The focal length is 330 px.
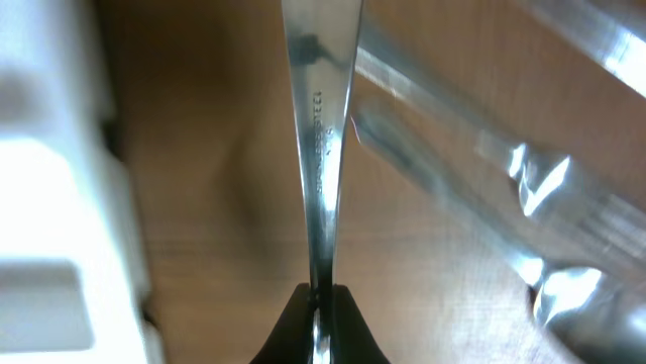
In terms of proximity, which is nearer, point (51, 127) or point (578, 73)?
point (578, 73)

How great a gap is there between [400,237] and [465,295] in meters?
0.05

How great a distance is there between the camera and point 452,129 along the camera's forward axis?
0.16 meters

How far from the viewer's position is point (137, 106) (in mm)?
176

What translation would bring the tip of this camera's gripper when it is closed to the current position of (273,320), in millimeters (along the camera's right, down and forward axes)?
(-27, 47, 97)

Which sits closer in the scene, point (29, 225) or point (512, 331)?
point (512, 331)

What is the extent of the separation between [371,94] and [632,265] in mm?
156

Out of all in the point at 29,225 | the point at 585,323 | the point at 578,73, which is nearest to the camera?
the point at 578,73

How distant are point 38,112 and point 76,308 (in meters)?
0.12

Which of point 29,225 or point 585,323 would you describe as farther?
point 29,225

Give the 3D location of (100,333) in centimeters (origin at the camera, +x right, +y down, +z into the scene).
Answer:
(-14.1, 9.7, 20.8)

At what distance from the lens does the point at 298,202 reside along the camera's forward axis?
0.578 feet

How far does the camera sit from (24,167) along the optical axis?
191 millimetres

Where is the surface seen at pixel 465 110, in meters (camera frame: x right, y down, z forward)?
(0.070, -0.034, 0.158)

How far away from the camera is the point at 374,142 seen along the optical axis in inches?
6.51

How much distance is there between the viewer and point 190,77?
0.17 metres

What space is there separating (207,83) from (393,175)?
10.7cm

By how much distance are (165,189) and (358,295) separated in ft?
0.41

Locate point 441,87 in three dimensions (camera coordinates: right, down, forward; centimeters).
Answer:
(5.8, -4.5, 15.7)

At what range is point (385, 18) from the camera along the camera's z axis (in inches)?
6.07

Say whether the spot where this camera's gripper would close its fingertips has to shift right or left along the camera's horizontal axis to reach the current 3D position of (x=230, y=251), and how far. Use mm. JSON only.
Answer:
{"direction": "left", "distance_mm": 51}

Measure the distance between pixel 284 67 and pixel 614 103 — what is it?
0.512 feet

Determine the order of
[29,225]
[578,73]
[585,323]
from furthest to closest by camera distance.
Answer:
[29,225] → [585,323] → [578,73]

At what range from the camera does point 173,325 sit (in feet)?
0.66

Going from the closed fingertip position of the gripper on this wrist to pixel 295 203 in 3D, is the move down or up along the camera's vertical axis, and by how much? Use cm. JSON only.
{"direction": "up", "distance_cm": 2.3}

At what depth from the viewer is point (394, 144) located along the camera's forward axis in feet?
0.54

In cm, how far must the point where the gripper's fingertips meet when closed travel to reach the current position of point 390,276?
9.3
